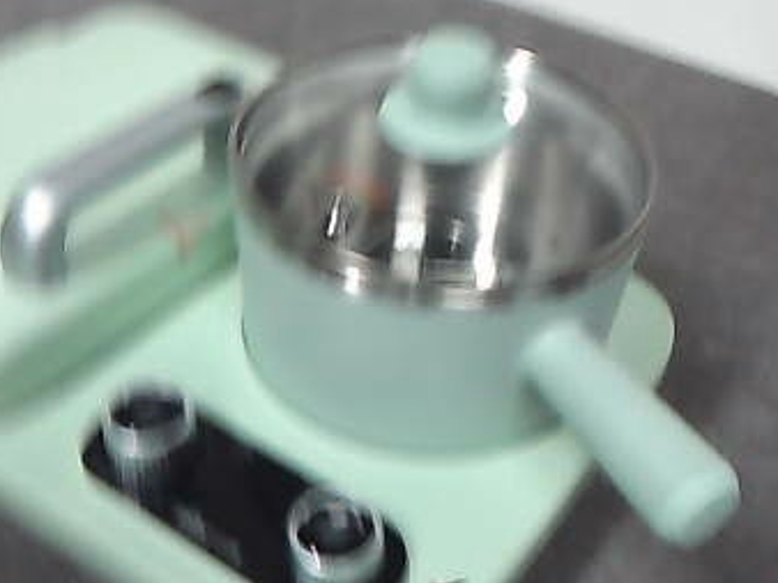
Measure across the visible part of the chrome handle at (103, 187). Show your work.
Actual span: about 12.1 cm
Edge pixels: (2, 260), (240, 91)
Span in pixels = sqrt((240 - 2)^2 + (260 - 91)^2) = 292 px
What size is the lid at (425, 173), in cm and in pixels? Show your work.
Actual span: about 14.9 cm
Edge pixels: (248, 208), (632, 133)
Span in pixels = sqrt((632 - 248)^2 + (208 - 133)^2) = 391 px
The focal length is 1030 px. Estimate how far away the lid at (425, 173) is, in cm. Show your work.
Depth = focal length * actual span / span in pixels = 1030 * 14.9 / 391 = 39.3 cm
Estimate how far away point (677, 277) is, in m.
0.572
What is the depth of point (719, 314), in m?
0.554
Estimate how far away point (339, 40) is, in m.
0.731
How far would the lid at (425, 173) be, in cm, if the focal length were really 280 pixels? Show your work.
Depth = focal length * actual span / span in pixels = 280 * 14.9 / 391 = 10.7 cm
